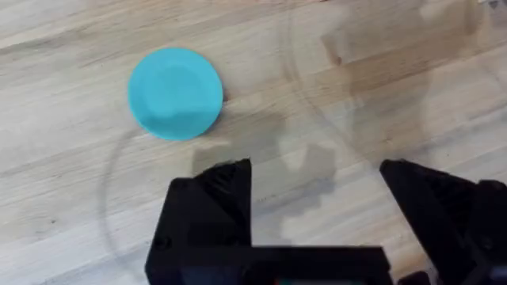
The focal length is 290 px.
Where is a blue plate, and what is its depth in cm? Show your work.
Location: (175, 84)
Edge pixels: (128, 94), (222, 94)
Size in the image = 222 - 128 = 94 px
Physical size ≈ 11.4 cm
Depth = focal length · physical size / size in the image = 290 · 11.4 / 94 = 35.2 cm
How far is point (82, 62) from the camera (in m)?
0.351
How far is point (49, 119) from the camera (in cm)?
34.6
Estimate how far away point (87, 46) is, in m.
0.352
